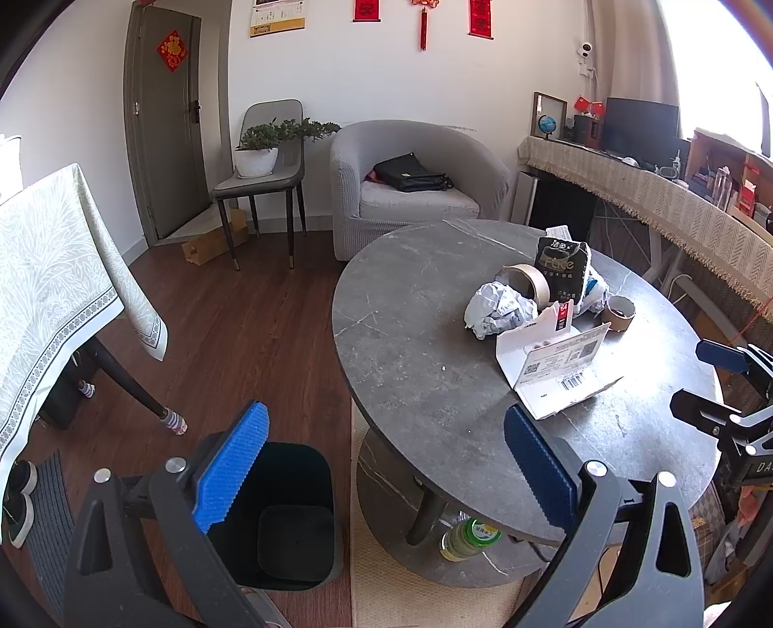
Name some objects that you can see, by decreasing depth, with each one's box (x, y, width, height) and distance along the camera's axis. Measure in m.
1. black bag: [374, 153, 80, 39], 1.247 m
2. small blue globe: [538, 115, 19, 19], 1.247 m
3. gray chair: [211, 100, 95, 170], 1.191 m
4. potted green plant: [234, 118, 106, 60], 1.116 m
5. gray chair: [330, 120, 182, 141], 1.070 m
6. black trash bin: [208, 442, 135, 148], 0.496 m
7. glass jar: [439, 518, 62, 44], 0.293 m
8. tape roll: [601, 295, 35, 37], 0.270 m
9. tape roll: [503, 264, 47, 47], 0.251 m
10. black bag: [534, 237, 56, 69], 0.241 m
11. crumpled white paper: [464, 281, 74, 59], 0.212 m
12. white cardboard box: [496, 301, 126, 118], 0.171 m

